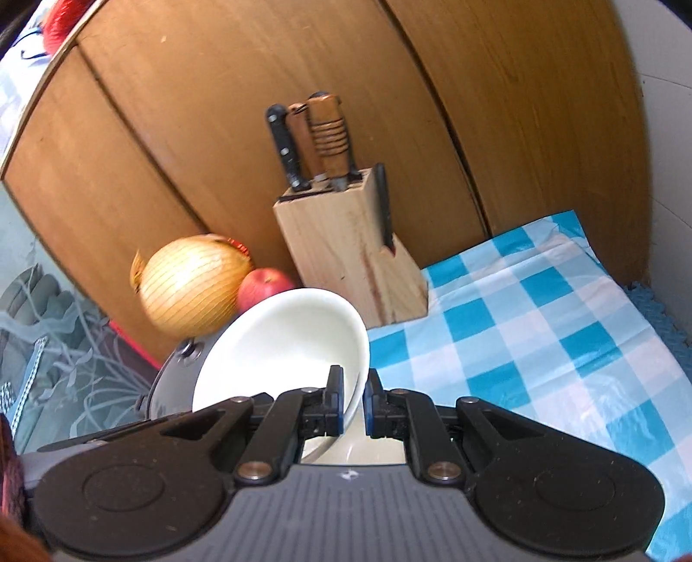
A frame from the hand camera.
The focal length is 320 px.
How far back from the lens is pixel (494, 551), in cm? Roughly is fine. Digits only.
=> 3
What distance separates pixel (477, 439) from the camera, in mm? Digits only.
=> 72
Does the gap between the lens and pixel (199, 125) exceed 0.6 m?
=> no
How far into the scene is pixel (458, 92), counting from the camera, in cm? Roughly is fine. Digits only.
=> 33
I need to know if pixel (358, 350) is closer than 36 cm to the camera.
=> yes
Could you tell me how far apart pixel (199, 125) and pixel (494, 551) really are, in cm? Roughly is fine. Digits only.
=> 48
